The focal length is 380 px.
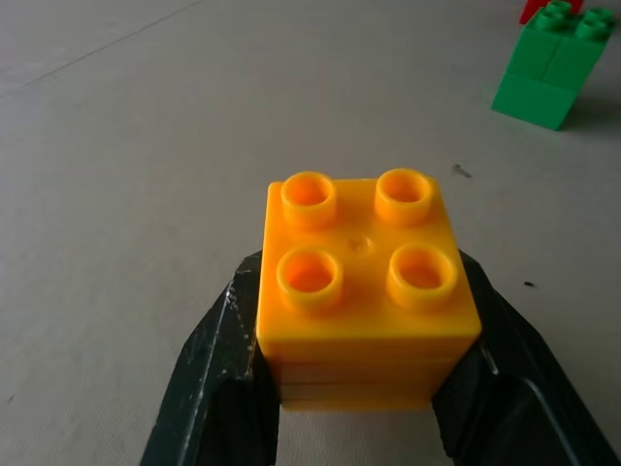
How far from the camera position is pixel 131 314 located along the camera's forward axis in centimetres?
12.1

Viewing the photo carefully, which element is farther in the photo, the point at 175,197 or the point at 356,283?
the point at 175,197

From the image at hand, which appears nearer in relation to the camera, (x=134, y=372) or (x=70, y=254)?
(x=134, y=372)

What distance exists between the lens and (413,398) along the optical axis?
0.07m

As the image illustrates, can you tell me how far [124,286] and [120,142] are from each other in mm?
87

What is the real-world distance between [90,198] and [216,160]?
5.4 cm

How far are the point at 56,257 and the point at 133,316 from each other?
42mm

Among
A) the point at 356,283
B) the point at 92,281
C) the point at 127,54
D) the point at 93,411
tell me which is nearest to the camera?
the point at 356,283

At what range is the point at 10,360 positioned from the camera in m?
0.11

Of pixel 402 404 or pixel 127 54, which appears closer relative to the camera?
pixel 402 404

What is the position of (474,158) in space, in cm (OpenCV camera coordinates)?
(7.4, -3.4, 17.2)

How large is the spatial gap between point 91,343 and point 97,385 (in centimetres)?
1.4

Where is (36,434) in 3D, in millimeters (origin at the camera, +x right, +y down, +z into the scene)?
(-72, 52, 98)

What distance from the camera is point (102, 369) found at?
0.359 feet

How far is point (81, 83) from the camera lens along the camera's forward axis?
22.1cm

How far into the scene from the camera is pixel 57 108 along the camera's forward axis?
0.20 meters

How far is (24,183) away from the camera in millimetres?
163

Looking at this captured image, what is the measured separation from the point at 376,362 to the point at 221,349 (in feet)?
0.08

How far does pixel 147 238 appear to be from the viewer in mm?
142

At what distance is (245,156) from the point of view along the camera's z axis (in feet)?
0.56

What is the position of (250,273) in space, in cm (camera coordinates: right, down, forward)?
(-1.2, 0.8, 7.7)

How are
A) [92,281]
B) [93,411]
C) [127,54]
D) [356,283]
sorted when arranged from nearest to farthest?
[356,283]
[93,411]
[92,281]
[127,54]

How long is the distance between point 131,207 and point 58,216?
0.03m
